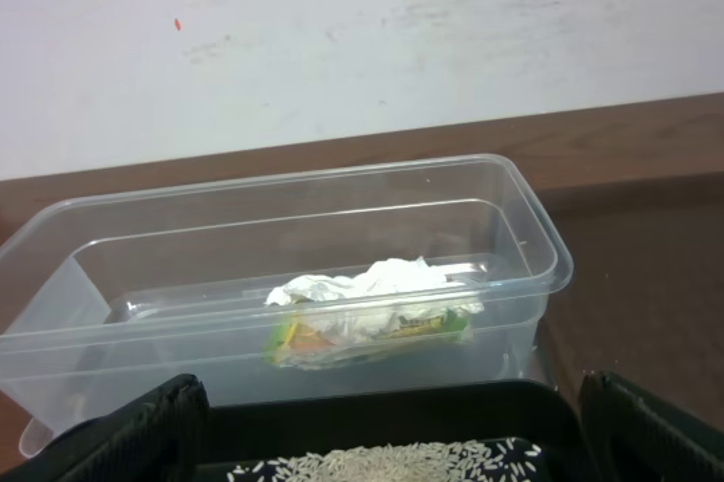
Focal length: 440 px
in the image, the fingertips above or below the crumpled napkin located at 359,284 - Below.
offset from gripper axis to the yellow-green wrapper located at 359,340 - 15 millimetres left and 66 millimetres down.
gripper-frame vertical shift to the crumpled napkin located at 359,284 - 82 millimetres down.
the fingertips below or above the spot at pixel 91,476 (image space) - Above.
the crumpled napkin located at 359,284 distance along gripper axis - 178 millimetres.
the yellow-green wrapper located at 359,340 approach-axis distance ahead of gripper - 100 millimetres.
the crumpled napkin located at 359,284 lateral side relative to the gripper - Left.
